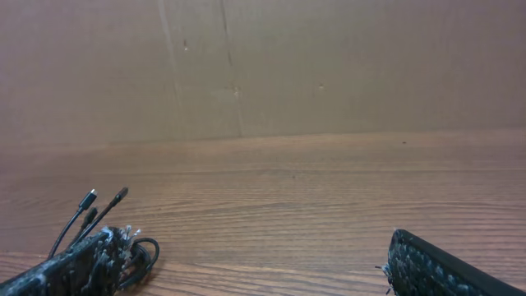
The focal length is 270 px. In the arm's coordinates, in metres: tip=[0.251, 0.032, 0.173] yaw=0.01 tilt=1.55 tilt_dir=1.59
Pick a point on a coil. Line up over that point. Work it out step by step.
Coil: pixel (136, 251)
Spot straight below the gripper: below the image
Offset right in the image ≈ -0.176 m
Offset up in the image ≈ 0.168 m
Image right, in the arm's axes = (cos(yaw), sin(yaw)) = (cos(0.01), sin(0.01)) = (1.000, 0.010)
Image up, in the arm's axes = (-sin(yaw), cos(yaw)) = (-0.010, 1.000)
Move = offset right · image right + offset up · image up = -0.176 · (1.000, 0.010) + 0.168 · (-0.010, 1.000) = (-0.178, 0.166) m
New position = tip + move = (0.251, 0.032) + (-0.178, 0.166) = (0.073, 0.198) m
Length of the move = √((-0.178)² + 0.166²) = 0.243 m
Lined up to begin with (within 0.02 m)? 0.243 ≥ 0.02, so no
